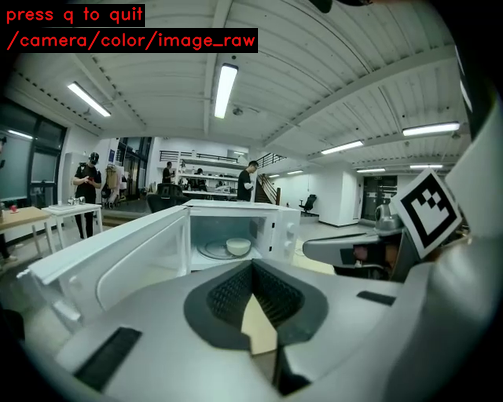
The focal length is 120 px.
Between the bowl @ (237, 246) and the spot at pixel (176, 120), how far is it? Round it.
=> 3.7 m
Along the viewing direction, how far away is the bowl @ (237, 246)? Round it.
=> 0.5 m
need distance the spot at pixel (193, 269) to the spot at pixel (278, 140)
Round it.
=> 4.2 m
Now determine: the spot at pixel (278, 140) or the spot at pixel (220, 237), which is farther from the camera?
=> the spot at pixel (278, 140)
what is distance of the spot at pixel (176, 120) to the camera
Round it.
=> 2.6 m
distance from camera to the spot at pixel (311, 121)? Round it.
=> 2.4 m
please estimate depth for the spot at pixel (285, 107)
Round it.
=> 2.1 m
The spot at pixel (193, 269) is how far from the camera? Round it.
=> 0.4 m
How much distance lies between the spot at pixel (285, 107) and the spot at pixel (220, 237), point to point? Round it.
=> 2.8 m
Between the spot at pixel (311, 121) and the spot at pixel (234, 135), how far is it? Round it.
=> 2.3 m
